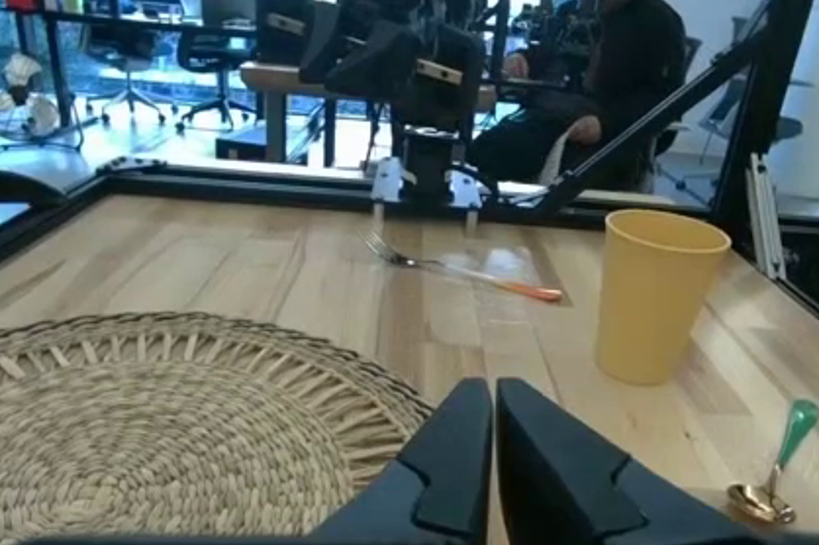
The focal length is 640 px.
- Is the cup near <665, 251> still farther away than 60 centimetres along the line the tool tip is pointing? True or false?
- False.
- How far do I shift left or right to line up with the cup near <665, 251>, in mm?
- Best guess: 129 millimetres to the right.
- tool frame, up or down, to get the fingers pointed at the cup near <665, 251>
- Move the gripper down.
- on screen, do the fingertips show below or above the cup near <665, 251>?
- In the picture, the fingertips are below the cup near <665, 251>.
